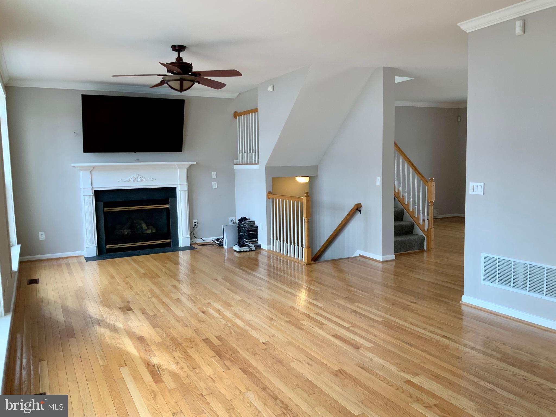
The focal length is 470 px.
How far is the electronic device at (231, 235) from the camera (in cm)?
817.2
